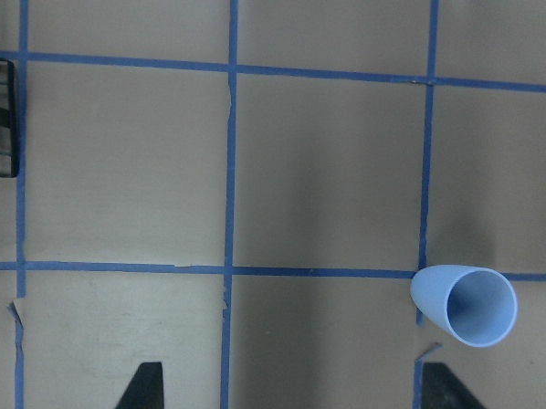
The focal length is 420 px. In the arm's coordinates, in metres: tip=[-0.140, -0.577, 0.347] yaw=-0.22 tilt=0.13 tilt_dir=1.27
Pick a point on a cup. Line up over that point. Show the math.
Cup: pixel (469, 300)
Going straight down, the gripper lands at: (263, 275)
Gap right in the image ≈ 0.240 m
Gap up in the image ≈ -0.029 m
Image right, in the arm's axes = (cos(yaw), sin(yaw)) = (cos(-0.22), sin(-0.22)) = (0.976, -0.218)
Image up, in the arm's axes = (-sin(yaw), cos(yaw)) = (0.218, 0.976)
Move = gap right × image right + gap up × image up = 0.240 × (0.976, -0.218) + (-0.029) × (0.218, 0.976) = (0.228, -0.081) m
New position = tip + move = (-0.140, -0.577) + (0.228, -0.081) = (0.088, -0.658) m
Length of the move = √(0.228² + (-0.081)²) = 0.242 m
Lined up already (within 0.02 m)? 0.242 ≥ 0.02, so no
